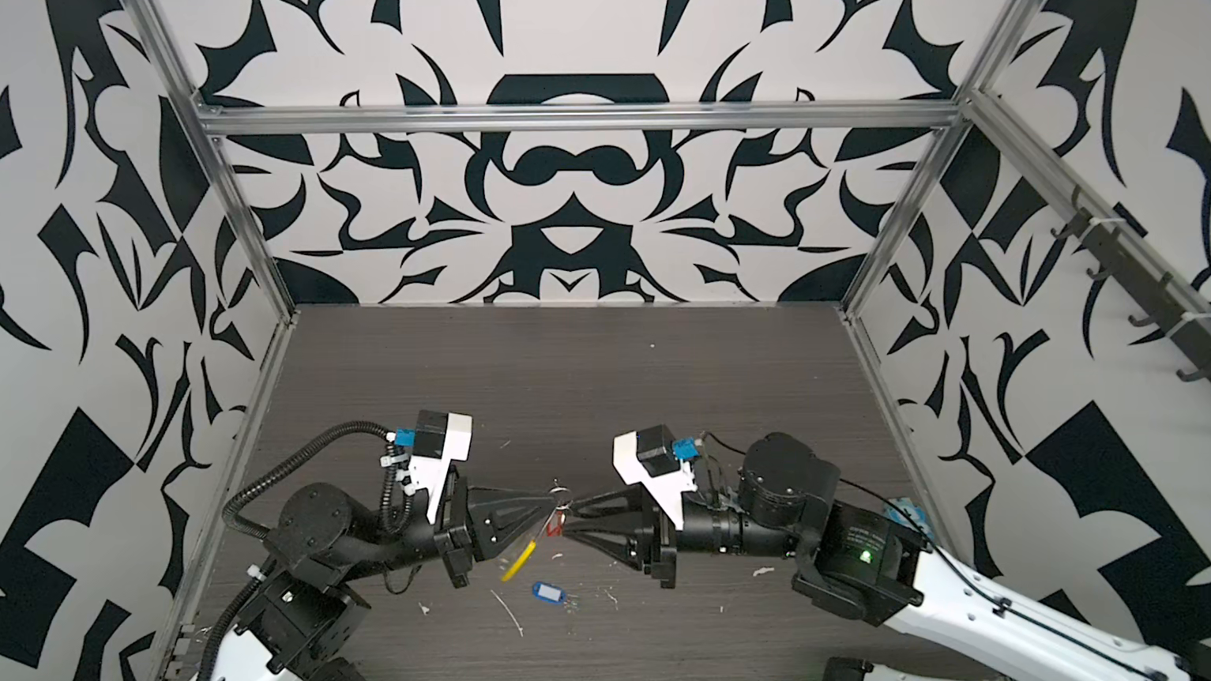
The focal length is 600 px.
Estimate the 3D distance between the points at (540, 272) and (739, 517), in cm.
78.4
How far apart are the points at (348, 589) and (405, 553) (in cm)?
6.5
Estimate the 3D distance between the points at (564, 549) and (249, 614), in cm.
27.1
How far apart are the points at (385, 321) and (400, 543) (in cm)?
79.4
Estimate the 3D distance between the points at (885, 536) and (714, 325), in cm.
77.8
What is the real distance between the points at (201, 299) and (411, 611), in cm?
61.6
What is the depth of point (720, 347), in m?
1.19
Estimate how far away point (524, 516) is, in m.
0.55
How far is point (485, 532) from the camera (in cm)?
53.9
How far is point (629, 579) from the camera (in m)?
0.88
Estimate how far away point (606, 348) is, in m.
1.20
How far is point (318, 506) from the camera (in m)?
0.47
